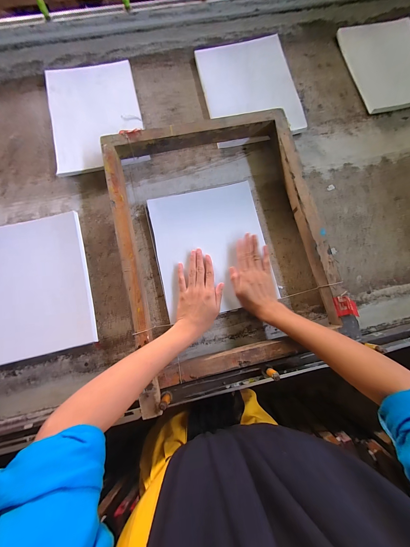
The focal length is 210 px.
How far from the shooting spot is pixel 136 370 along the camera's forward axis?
27.8cm

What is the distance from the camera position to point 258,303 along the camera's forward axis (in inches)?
15.14

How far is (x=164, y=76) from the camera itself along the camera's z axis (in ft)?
1.719

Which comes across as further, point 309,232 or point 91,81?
point 91,81

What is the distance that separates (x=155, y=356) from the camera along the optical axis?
305 millimetres

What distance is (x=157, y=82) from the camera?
52.0cm

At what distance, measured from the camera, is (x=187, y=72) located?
52.5cm

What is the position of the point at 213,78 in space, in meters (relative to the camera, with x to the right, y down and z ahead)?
(0.021, -0.484, 0.518)

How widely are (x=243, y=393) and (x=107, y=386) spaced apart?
31.7cm

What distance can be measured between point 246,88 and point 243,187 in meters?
0.269

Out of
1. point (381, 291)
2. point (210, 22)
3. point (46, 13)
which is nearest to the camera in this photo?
point (381, 291)

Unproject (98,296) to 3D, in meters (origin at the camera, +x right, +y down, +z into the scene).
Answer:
(-0.217, 0.048, 0.420)

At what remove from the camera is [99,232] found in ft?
1.471

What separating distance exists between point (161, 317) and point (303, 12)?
0.890 metres

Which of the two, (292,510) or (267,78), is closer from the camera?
(292,510)

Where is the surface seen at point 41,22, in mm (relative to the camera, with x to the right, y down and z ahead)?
(-390, -598, 495)

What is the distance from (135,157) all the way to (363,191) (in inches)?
20.63

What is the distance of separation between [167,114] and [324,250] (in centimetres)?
48.2

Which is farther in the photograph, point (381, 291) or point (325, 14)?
point (325, 14)

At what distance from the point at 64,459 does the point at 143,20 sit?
88.2 cm

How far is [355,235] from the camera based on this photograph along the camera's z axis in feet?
1.519

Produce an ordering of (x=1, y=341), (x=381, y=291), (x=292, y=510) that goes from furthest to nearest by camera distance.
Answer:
(x=381, y=291) > (x=1, y=341) > (x=292, y=510)

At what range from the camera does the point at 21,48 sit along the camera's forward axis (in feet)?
1.696
